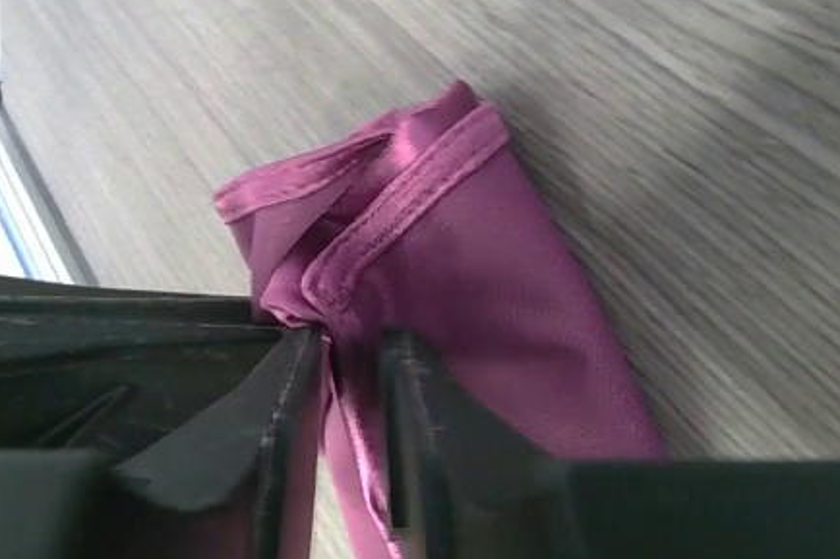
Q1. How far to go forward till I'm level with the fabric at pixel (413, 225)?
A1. 9 millimeters

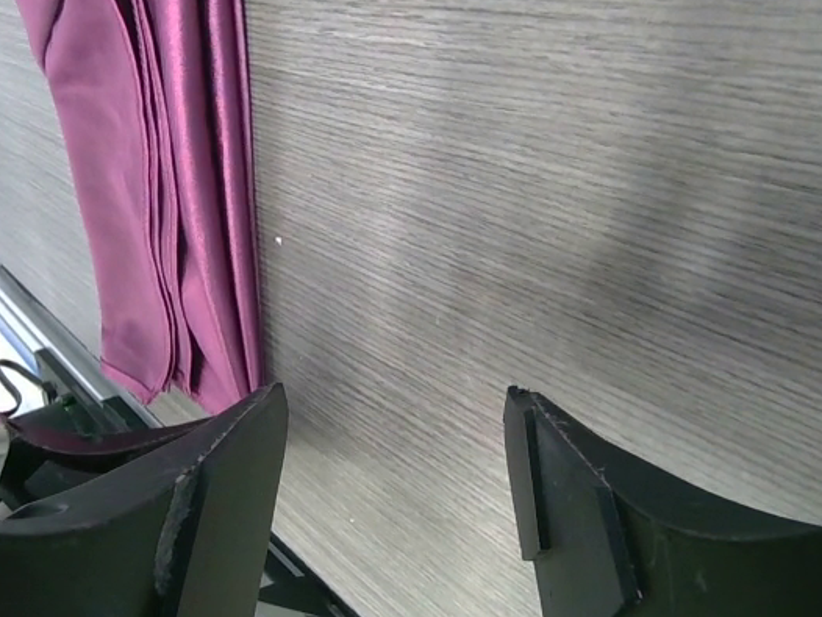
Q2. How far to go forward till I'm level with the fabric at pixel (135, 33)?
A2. 171 millimeters

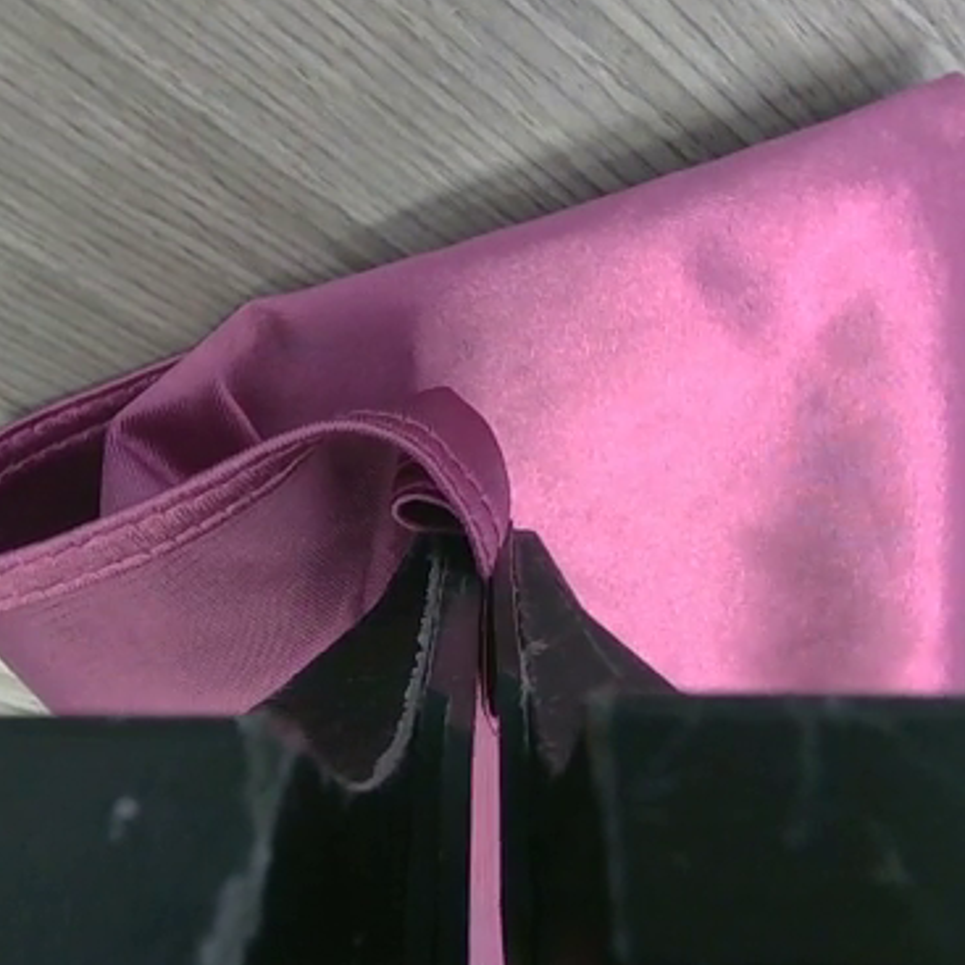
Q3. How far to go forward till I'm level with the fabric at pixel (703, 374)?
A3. 36 millimeters

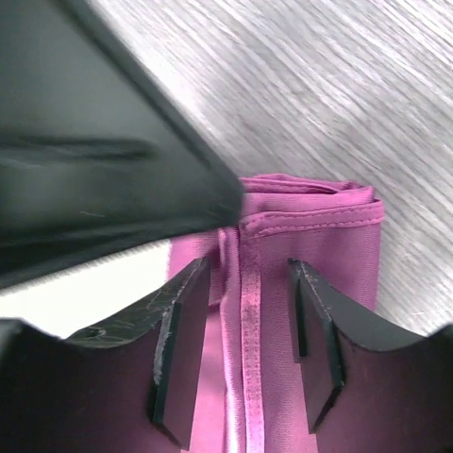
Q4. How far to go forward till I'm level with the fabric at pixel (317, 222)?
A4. 9 millimeters

